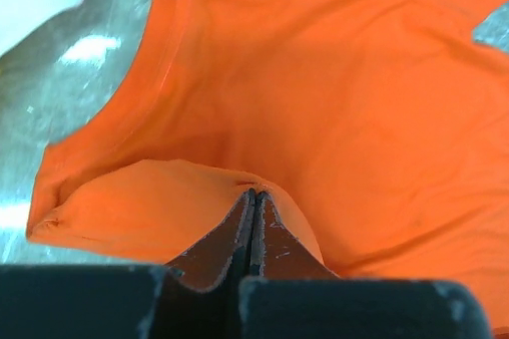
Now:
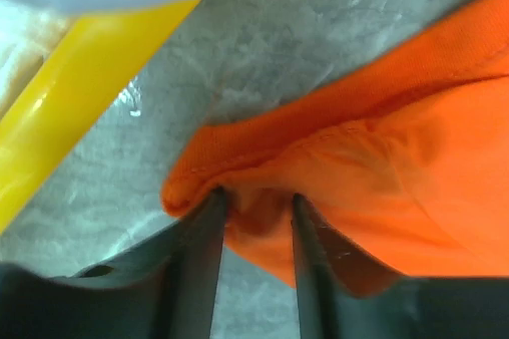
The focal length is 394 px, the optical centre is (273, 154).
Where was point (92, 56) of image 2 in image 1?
out of view
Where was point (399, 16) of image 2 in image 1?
[111, 86]
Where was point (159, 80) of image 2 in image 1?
[3, 147]
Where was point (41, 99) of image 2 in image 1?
out of view
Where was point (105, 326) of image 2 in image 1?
on the gripper
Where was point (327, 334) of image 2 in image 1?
on the gripper
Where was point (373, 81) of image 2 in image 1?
[111, 118]
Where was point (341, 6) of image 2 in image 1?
[79, 90]
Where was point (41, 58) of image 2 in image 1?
out of view
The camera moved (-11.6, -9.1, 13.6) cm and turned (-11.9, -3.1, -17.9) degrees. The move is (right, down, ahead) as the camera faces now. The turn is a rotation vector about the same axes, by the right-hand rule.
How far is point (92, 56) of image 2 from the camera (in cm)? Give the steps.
In image 1: out of view, so can't triangulate
Estimated depth ≈ 6.0 cm
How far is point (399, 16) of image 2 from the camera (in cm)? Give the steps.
In image 1: (111, 86)
Lens distortion: small
Corrected for the turn = (111, 86) rotated by (11.9, 3.1, 17.9) degrees = (168, -46)
Shift in x = 168 − 399 = -231 px
Pixels from centre = 168 − 273 = -105 px
Depth = (focal length × move right − pixels from centre × move ahead) / shift = (394 × (-11.6) − (-105) × 13.6) / (-231) = (-4570.4 − (-1428)) / (-231) = -3142.4 / (-231) = 13.6 cm
